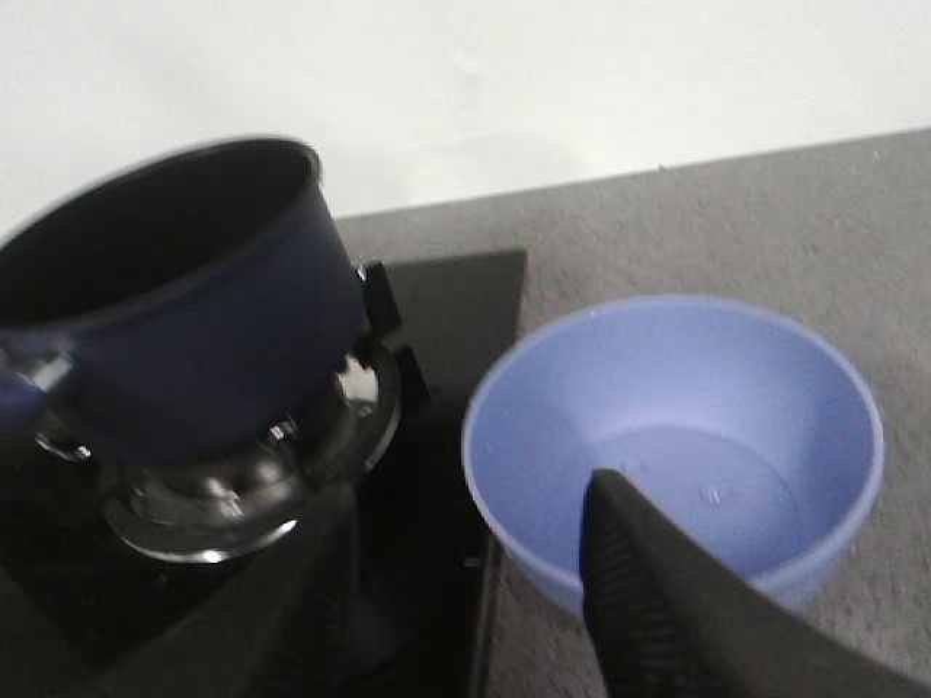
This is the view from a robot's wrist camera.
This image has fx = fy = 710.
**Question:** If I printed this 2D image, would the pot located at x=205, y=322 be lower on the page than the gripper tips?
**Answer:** No.

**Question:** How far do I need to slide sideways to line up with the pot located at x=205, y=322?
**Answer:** Something like 4.1 inches left.

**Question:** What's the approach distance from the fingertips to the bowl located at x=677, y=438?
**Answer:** 7.8 inches in the pointing direction.

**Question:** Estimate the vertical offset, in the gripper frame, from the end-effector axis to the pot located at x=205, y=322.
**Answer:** It's 1.0 inches down in the gripper's frame.

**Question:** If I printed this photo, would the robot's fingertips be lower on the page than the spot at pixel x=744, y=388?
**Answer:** Yes.

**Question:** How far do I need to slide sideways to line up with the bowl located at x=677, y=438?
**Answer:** Approximately 3.9 inches right.

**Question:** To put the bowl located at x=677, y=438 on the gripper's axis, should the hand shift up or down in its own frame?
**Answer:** It's down.

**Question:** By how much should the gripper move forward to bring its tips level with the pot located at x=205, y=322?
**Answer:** 6.7 inches forward.

